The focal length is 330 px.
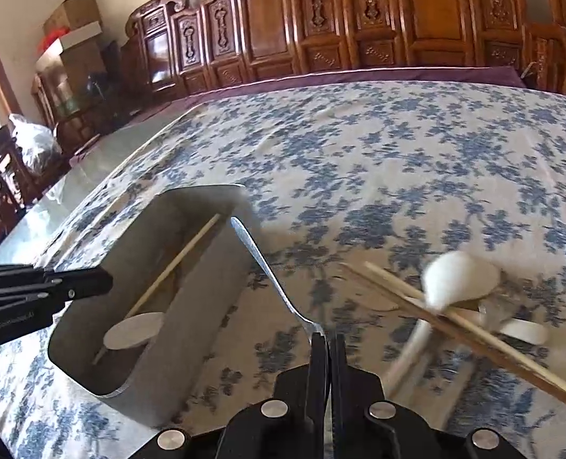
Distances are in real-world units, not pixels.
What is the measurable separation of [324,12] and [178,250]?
1.231 metres

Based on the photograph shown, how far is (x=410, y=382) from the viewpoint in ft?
0.552

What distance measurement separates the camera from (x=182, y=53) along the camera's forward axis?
1.518 m

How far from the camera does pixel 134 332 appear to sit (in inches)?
9.41

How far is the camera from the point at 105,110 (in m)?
1.671

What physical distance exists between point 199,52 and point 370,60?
34.09 inches

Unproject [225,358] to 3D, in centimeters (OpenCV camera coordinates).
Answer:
(-4.3, 9.1, 22.0)

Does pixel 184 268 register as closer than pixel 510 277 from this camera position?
No

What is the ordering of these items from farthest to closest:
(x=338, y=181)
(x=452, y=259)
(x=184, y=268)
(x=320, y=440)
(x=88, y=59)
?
(x=88, y=59) → (x=338, y=181) → (x=184, y=268) → (x=452, y=259) → (x=320, y=440)

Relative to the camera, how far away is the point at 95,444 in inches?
7.29

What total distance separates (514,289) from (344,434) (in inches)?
7.64

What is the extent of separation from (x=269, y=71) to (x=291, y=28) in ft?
0.737

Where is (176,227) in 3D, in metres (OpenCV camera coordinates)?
(-0.117, -0.004, 0.349)

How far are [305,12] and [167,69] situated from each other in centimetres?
85.6

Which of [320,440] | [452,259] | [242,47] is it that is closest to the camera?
[320,440]

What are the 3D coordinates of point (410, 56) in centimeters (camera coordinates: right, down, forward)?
(45.2, -67.2, 105.7)

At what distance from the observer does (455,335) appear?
0.172 metres

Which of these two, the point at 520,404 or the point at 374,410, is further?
the point at 520,404

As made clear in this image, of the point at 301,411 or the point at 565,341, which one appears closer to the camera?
the point at 301,411

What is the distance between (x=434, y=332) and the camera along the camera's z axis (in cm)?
18.7

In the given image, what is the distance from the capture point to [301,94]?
25.55 inches

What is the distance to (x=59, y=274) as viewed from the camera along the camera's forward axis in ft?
0.633

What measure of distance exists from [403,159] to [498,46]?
1012 mm
